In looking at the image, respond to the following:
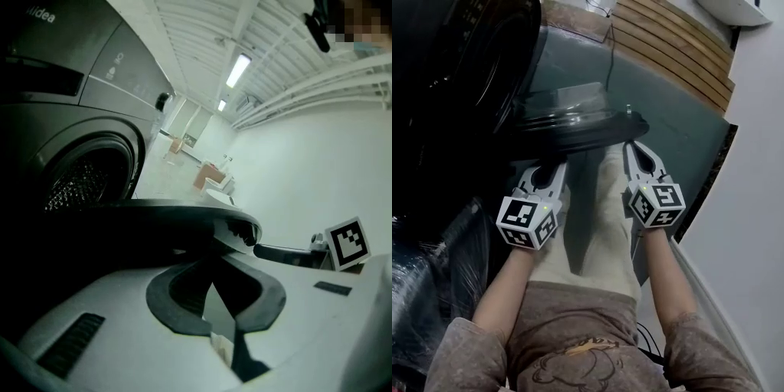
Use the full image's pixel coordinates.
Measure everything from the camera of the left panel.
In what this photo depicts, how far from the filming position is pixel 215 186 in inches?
93.12

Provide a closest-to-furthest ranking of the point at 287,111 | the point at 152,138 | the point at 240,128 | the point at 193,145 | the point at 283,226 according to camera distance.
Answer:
the point at 152,138, the point at 283,226, the point at 287,111, the point at 240,128, the point at 193,145

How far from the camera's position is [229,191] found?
7.877ft

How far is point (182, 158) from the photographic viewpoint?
15.126ft

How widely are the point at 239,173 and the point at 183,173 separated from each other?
4.999ft

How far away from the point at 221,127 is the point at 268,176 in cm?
450.7

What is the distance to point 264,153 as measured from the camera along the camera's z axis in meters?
1.97

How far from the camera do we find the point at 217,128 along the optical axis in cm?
499.0

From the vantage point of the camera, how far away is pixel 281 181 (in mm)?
1282

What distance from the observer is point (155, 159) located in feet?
9.66

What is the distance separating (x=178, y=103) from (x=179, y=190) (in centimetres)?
510.9

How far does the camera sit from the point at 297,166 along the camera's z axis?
3.648ft

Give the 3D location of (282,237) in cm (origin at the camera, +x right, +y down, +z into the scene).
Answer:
(85.0, 42.4, 92.9)

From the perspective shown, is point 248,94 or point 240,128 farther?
point 240,128

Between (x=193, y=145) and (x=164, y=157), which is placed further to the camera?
(x=193, y=145)

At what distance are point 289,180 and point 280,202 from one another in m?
0.32

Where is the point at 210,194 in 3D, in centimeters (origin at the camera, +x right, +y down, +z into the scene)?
(20.7, -1.7, 167.6)

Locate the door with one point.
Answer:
(153, 222)
